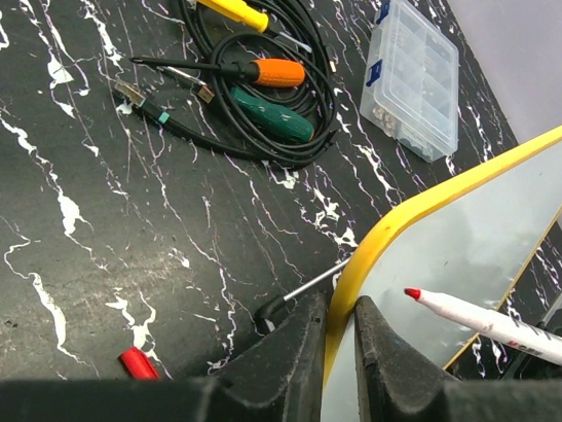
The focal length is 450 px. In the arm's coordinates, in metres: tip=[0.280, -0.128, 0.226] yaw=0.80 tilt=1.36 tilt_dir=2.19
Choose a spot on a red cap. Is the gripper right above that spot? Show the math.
Red cap: at (134, 357)
Spot straight below the gripper: (338, 299)
Offset right in the picture ~ -0.008 m
Offset up in the picture ~ 0.007 m (measured in the arm's xy plane; from this camera angle, the point appears below the landing spot)
Picture right, in the arm's axes = (cos(yaw), sin(yaw)) = (cos(0.80), sin(0.80)) = (0.697, 0.717)
Picture up, in the arm's axes = (-sin(yaw), cos(yaw)) = (-0.717, 0.697)
Move = offset right * picture right + offset up * picture up = -0.008 * (0.697, 0.717) + 0.007 * (-0.717, 0.697) = (-0.011, -0.001) m
Goal = tip + move = (0.280, -0.128) + (-0.011, -0.001) = (0.269, -0.129) m
Distance to move = sqrt((-0.011)**2 + (-0.001)**2) = 0.011 m
Lined up (within 0.02 m)? 0.011 < 0.02, so yes
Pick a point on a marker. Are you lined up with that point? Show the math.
Marker: at (527, 339)
Spot straight below the gripper: (338, 299)
Offset right in the picture ~ 0.063 m
Offset up in the picture ~ -0.010 m
Picture right, in the arm's axes = (cos(yaw), sin(yaw)) = (cos(0.80), sin(0.80)) = (0.697, 0.717)
Picture up, in the arm's axes = (-sin(yaw), cos(yaw)) = (-0.717, 0.697)
Move = offset right * picture right + offset up * picture up = 0.063 * (0.697, 0.717) + (-0.010) * (-0.717, 0.697) = (0.051, 0.038) m
Goal = tip + move = (0.280, -0.128) + (0.051, 0.038) = (0.331, -0.090) m
Distance to move = sqrt(0.051**2 + 0.038**2) = 0.064 m
Lined up (within 0.02 m)? 0.064 >= 0.02, so no
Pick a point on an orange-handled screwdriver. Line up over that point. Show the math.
Orange-handled screwdriver: at (275, 72)
Spot straight below the gripper: (338, 299)
Offset right in the picture ~ 0.064 m (measured in the arm's xy plane; from this camera angle, the point appears left of the landing spot)
Offset up in the picture ~ 0.281 m
Picture right, in the arm's axes = (cos(yaw), sin(yaw)) = (cos(0.80), sin(0.80)) = (0.697, 0.717)
Picture up, in the arm's axes = (-sin(yaw), cos(yaw)) = (-0.717, 0.697)
Move = offset right * picture right + offset up * picture up = 0.064 * (0.697, 0.717) + 0.281 * (-0.717, 0.697) = (-0.157, 0.242) m
Goal = tip + move = (0.280, -0.128) + (-0.157, 0.242) = (0.123, 0.114) m
Distance to move = sqrt((-0.157)**2 + 0.242**2) = 0.288 m
Already lined up (within 0.02 m)? 0.288 >= 0.02, so no
